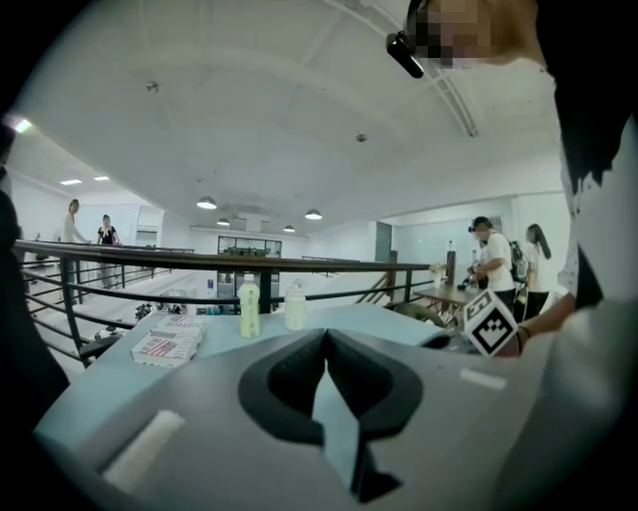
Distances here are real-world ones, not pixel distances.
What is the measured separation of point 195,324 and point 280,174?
4597 millimetres

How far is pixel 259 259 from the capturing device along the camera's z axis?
29.27 inches

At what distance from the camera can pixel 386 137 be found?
2598 mm

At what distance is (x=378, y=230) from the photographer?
451.0cm

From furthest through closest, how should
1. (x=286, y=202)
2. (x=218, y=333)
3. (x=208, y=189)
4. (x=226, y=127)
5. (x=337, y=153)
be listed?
1. (x=286, y=202)
2. (x=208, y=189)
3. (x=337, y=153)
4. (x=226, y=127)
5. (x=218, y=333)

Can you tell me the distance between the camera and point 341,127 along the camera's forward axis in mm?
2480

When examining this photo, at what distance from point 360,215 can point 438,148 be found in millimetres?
2670

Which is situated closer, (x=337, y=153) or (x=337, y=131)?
(x=337, y=131)

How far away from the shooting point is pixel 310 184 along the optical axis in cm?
472.1

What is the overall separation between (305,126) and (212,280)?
746.8 cm

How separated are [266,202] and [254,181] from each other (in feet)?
4.954

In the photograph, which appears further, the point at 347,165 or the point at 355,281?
the point at 347,165

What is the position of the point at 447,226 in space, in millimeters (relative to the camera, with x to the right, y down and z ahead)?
(3537, -815, 3552)

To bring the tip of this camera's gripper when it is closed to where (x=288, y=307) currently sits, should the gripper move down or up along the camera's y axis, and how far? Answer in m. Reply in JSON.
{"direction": "down", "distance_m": 0.152}

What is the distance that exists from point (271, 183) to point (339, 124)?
2.880 metres

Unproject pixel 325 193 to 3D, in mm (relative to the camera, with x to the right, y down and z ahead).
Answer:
(97, -2258, 5301)

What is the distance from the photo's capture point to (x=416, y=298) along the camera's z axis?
4.921 ft

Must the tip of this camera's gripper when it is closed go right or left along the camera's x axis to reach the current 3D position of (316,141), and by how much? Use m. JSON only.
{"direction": "left", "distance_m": 0.149}

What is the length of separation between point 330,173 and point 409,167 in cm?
218.4

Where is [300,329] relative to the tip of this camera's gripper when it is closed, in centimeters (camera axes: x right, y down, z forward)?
(-9.6, 24.5, 44.8)

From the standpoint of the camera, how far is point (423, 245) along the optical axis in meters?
4.149

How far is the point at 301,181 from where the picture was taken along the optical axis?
14.852 feet

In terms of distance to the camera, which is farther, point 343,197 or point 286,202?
point 286,202

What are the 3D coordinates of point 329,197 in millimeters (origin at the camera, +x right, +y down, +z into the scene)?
(258, -2237, 5642)

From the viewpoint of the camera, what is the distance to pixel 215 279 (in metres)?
6.545

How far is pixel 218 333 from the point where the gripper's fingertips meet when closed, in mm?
543

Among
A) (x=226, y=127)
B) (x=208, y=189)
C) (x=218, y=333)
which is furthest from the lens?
(x=208, y=189)
